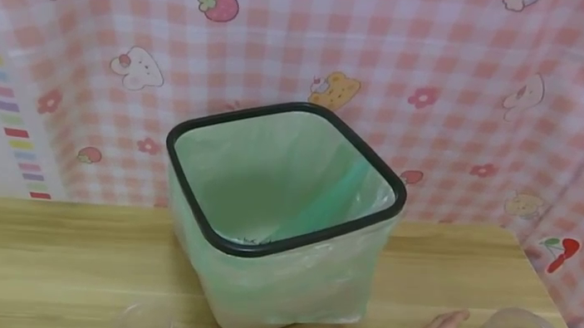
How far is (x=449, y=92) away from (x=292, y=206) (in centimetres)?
26.3

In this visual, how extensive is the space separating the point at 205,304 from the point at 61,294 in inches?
8.12

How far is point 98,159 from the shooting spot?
0.636 meters

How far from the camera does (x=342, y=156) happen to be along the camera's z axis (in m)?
0.537

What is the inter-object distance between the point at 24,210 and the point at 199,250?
45.2 centimetres

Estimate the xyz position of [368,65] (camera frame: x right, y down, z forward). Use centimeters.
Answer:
(9.4, -13.7, 52.7)

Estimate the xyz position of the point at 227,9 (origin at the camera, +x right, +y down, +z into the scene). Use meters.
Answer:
(-0.072, -0.192, 0.456)

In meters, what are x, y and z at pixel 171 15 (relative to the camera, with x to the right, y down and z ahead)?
(-0.138, -0.190, 0.461)

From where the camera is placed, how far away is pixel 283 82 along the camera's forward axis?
1.764ft

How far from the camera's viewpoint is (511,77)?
53.2 centimetres

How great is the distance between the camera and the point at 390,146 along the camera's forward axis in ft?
2.091

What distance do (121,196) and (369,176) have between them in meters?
0.442

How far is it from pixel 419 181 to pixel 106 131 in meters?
0.497

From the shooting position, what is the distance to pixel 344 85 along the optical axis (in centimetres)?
54.8

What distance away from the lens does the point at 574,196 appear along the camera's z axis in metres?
0.632

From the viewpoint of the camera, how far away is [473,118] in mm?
589

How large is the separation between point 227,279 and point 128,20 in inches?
13.77

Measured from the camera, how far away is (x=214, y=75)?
0.524 m
